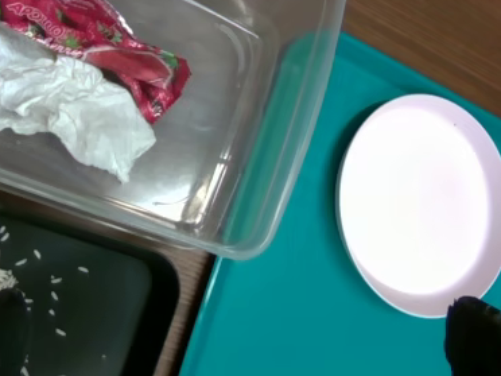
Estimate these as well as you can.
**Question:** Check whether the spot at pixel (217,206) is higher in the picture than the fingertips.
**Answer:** Yes.

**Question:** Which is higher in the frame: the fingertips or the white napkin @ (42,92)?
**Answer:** The white napkin @ (42,92) is higher in the frame.

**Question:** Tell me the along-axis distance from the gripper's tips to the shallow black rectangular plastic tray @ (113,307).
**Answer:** 14.7 cm or so.

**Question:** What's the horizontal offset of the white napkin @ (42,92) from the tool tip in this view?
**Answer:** About 11.6 cm left.

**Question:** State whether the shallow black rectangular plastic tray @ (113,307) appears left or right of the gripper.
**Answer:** Left.

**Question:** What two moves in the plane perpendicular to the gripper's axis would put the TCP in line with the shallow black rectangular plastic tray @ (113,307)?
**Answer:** You'd move 8.3 cm left and 14.5 cm down.

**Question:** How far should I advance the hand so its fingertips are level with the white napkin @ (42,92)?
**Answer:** Approx. 17.7 cm.

